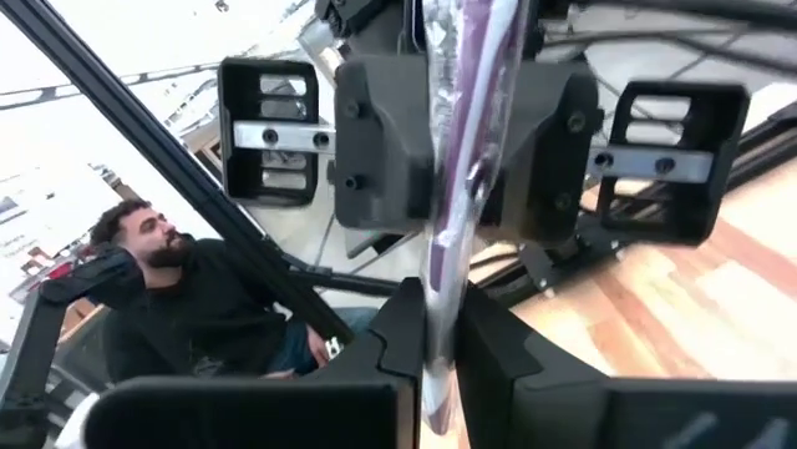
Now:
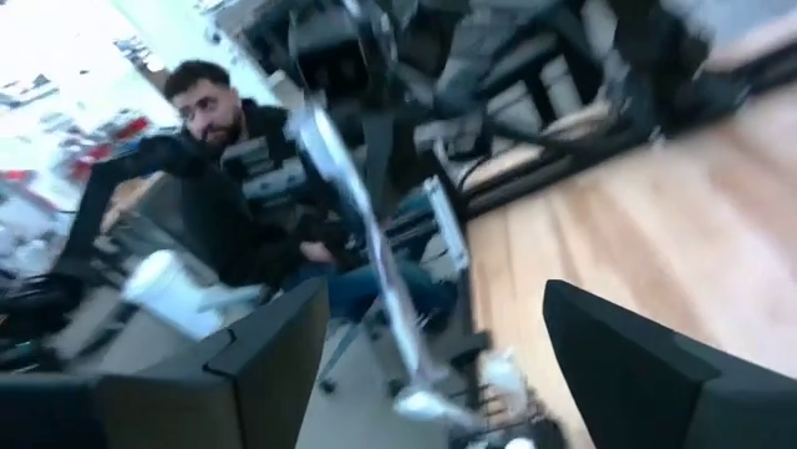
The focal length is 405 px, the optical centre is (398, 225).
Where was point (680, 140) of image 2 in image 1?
[565, 290]
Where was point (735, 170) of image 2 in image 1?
[613, 329]
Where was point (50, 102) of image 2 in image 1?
[16, 225]
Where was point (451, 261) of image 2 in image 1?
hidden
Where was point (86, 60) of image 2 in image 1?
[57, 182]
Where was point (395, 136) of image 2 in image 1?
moved
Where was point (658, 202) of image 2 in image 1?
hidden
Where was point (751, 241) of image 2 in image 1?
hidden
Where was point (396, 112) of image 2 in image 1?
moved
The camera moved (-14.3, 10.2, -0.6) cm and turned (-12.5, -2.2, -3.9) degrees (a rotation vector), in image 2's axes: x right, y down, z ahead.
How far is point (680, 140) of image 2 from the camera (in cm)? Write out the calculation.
Match in image 1: (565, 290)
Lens distortion: small
Corrected for the turn = (565, 290) rotated by (12.5, 2.2, 3.9) degrees = (579, 213)
Parallax in x = 579 - 680 = -101 px
Pixels from centre = 579 - 398 = 181 px
Depth = (focal length * move right - pixels from centre * move ahead) / parallax = (405 * (-14.3) - 181 * (-0.6)) / (-101) = (-5791.5 - (-108.6)) / (-101) = -5682.9 / (-101) = 56.3 cm
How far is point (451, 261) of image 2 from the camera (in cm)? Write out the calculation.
Match in image 1: hidden, so can't triangulate
Depth ~ 65.9 cm
